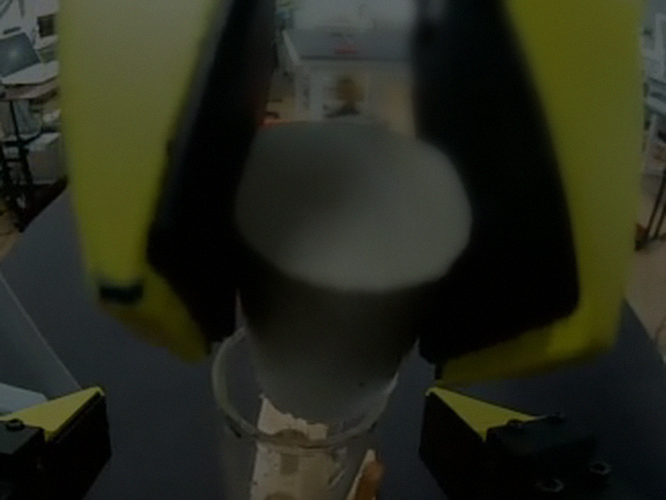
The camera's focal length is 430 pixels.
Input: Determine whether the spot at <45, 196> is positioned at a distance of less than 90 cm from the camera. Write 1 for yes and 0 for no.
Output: 0
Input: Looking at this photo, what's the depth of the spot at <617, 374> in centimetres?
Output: About 31 cm
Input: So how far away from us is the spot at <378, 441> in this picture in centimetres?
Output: About 26 cm
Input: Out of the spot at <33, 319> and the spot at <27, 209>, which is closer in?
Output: The spot at <33, 319>
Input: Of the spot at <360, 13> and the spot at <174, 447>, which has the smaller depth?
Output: The spot at <174, 447>
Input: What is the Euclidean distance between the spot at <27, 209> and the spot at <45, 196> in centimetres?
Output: About 15 cm
